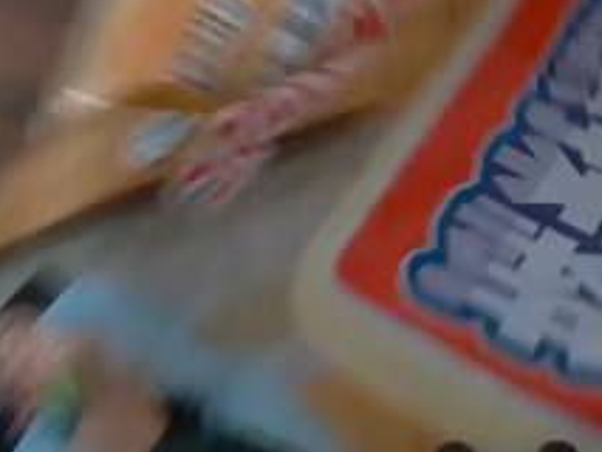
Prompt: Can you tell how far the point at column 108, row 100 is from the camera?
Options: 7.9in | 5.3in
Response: 5.3in

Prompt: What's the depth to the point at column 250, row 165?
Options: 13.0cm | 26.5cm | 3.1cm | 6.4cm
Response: 13.0cm

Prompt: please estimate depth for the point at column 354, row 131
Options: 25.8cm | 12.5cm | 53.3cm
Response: 12.5cm

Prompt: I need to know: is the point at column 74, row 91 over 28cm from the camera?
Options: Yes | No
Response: No

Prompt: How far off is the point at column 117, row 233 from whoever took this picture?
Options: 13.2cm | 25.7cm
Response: 13.2cm

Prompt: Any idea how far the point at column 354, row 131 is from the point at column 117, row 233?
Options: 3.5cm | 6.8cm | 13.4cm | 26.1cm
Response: 3.5cm

